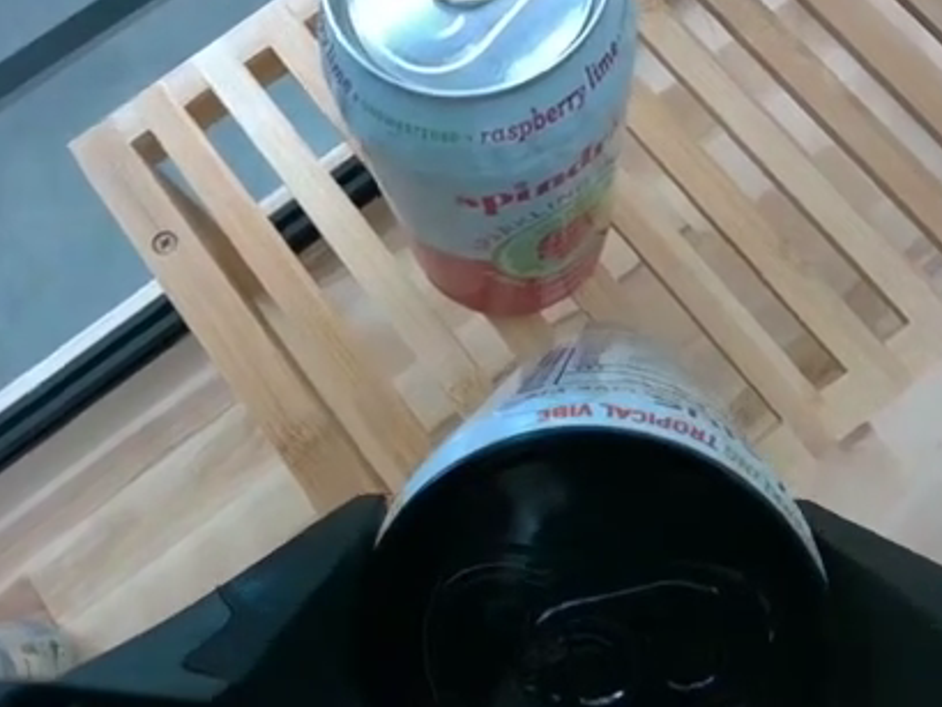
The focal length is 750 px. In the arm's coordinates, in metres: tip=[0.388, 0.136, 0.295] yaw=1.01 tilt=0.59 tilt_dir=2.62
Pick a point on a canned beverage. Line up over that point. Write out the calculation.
Canned beverage: pixel (477, 67)
Where the gripper would land: (582, 530)
Offset right in the image ≈ -0.017 m
Offset up in the image ≈ 0.083 m
Image right, in the arm's axes = (cos(yaw), sin(yaw)) = (cos(1.01), sin(1.01)) = (0.532, 0.847)
Image up, in the arm's axes = (-sin(yaw), cos(yaw)) = (-0.847, 0.532)
Move = offset right · image right + offset up · image up = -0.017 · (0.532, 0.847) + 0.083 · (-0.847, 0.532) = (-0.079, 0.030) m
New position = tip + move = (0.388, 0.136) + (-0.079, 0.030) = (0.309, 0.166) m
Distance to move = √((-0.079)² + 0.030²) = 0.085 m
Lined up to begin with (within 0.02 m)? 0.085 ≥ 0.02, so no
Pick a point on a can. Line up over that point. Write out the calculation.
Can: pixel (590, 627)
Where the gripper would land: (582, 530)
Offset right in the image ≈ -0.001 m
Offset up in the image ≈ -0.012 m
Image right, in the arm's axes = (cos(yaw), sin(yaw)) = (cos(1.01), sin(1.01)) = (0.532, 0.847)
Image up, in the arm's axes = (-sin(yaw), cos(yaw)) = (-0.847, 0.532)
Move = offset right · image right + offset up · image up = -0.001 · (0.532, 0.847) + (-0.012) · (-0.847, 0.532) = (0.010, -0.007) m
New position = tip + move = (0.388, 0.136) + (0.010, -0.007) = (0.398, 0.129) m
Distance to move = √(0.010² + (-0.007)²) = 0.012 m
Lined up to begin with (within 0.02 m)? 0.012 < 0.02, so yes
